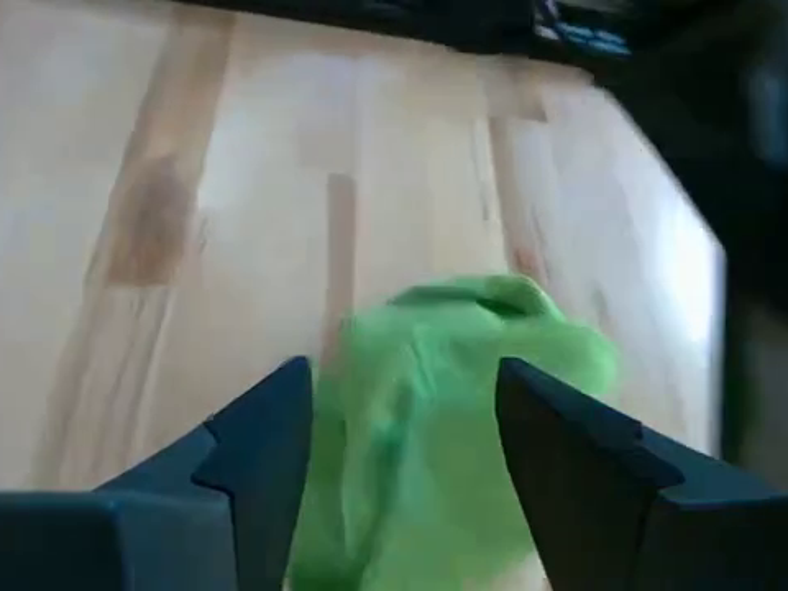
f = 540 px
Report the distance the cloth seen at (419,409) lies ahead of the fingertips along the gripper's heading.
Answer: around 0.092 m
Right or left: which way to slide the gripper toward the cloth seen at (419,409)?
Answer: right
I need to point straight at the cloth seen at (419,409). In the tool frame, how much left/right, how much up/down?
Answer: 0.010 m to the right, 0.064 m down
